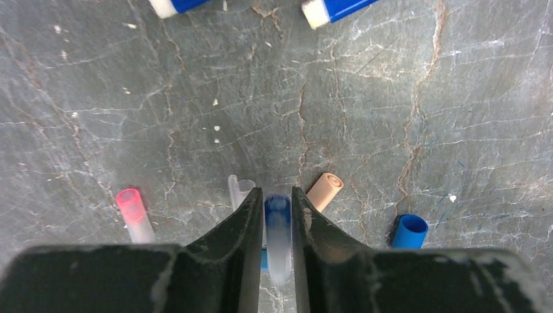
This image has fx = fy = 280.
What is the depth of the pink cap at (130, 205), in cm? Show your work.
Actual size ~ 2.2 cm
Opposite edges: (125, 189), (136, 223)
Apparent size = sqrt((136 - 125)**2 + (223 - 189)**2) = 36 px
Distance = focal length * actual size / apparent size = 280 * 2.2 / 36 = 17.1 cm
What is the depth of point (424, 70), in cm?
11.8
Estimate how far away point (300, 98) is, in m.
0.128
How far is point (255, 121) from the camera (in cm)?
13.6
